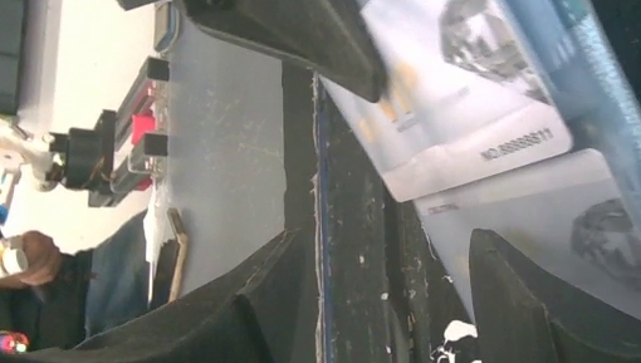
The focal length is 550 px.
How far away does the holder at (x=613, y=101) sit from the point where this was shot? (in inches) about 3.9 inches
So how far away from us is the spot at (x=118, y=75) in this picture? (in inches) about 85.3 inches
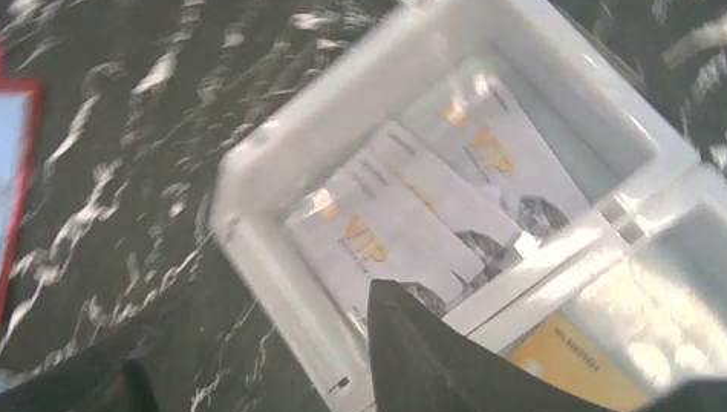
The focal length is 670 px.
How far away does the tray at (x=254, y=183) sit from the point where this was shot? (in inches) about 12.0 inches
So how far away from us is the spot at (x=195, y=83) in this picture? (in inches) about 15.2 inches
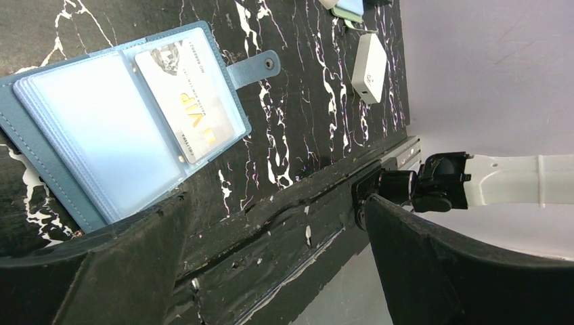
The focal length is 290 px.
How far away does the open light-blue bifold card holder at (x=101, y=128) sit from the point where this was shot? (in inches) about 7.0 inches
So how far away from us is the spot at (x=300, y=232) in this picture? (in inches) about 14.3 inches
